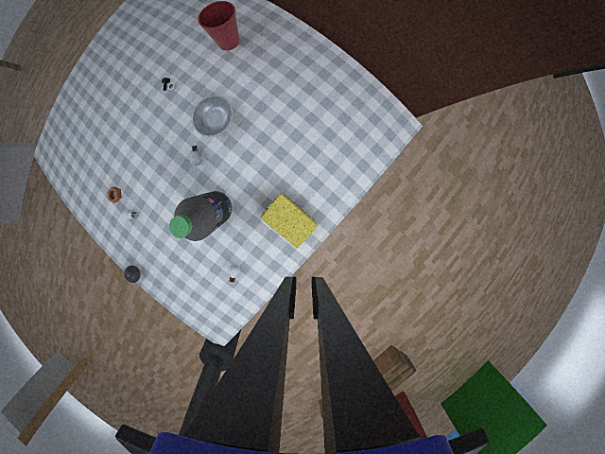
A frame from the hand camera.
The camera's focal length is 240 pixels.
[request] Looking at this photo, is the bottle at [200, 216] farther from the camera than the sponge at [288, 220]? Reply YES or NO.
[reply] NO
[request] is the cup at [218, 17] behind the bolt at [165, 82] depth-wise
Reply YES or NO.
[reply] NO
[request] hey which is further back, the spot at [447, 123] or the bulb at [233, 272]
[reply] the spot at [447, 123]
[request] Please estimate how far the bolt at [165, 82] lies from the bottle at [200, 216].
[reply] 0.327 m
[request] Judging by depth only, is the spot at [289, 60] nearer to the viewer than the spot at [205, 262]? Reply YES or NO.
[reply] YES
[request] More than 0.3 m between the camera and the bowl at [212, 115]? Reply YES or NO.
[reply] YES
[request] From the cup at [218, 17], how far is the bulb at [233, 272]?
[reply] 0.521 m
